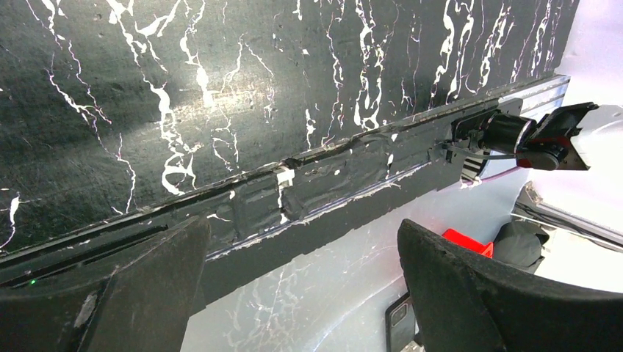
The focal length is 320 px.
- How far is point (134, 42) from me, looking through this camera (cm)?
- It's 21.0 cm away.
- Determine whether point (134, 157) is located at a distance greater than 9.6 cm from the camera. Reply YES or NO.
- YES
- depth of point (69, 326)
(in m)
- Close to 0.062 m.
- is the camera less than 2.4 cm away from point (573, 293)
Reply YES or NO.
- NO
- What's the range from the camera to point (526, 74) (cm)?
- It's about 54.5 cm away.
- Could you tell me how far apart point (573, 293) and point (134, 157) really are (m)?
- ~0.255 m
